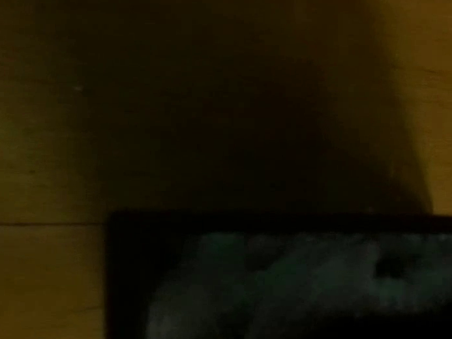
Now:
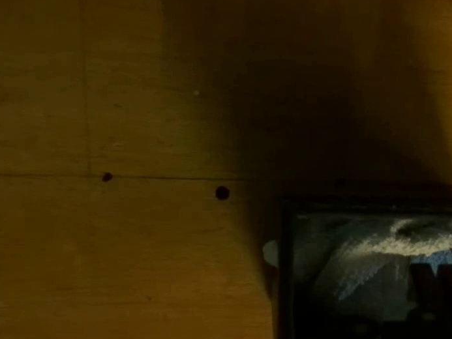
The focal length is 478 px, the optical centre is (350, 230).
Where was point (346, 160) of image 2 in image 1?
[310, 193]
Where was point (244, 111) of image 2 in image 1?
[154, 118]
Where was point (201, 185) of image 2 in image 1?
[83, 235]
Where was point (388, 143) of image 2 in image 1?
[369, 168]
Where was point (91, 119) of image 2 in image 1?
out of view
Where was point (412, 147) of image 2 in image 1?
[401, 173]
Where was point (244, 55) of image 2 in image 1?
[153, 34]
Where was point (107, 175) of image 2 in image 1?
out of view
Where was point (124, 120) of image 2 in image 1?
out of view
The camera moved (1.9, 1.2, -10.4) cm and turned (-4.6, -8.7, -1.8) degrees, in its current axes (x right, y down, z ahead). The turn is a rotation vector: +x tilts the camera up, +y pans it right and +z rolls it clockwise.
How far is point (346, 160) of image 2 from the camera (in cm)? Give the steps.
Match in image 1: (310, 193)
Lens distortion: small
With the camera's turn undone = (310, 193) rotated by (4.6, 8.7, 1.8) degrees = (385, 154)
Disparity in x = 385 − 346 = 39 px
Pixels from centre = 385 − 350 = 35 px
Depth = (focal length × move right − pixels from centre × move ahead) ÷ disparity = (478 × 1.9 − 35 × (-10.4)) ÷ 39 = (908.2 − (-364)) ÷ 39 = 1272.2 ÷ 39 = 32.6 cm
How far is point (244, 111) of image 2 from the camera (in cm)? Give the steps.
Match in image 1: (154, 118)
Lens distortion: small
With the camera's turn undone = (154, 118) rotated by (4.6, 8.7, 1.8) degrees = (235, 78)
Disparity in y = 78 − 111 = -33 px
Pixels from centre = 78 − 230 = -152 px
Depth = (focal length × move down − pixels from centre × move ahead) ÷ disparity = (478 × 1.2 − (-152) × (-10.4)) ÷ (-33) = (573.6 − 1580.8) ÷ (-33) = -1007.2 ÷ (-33) = 30.5 cm
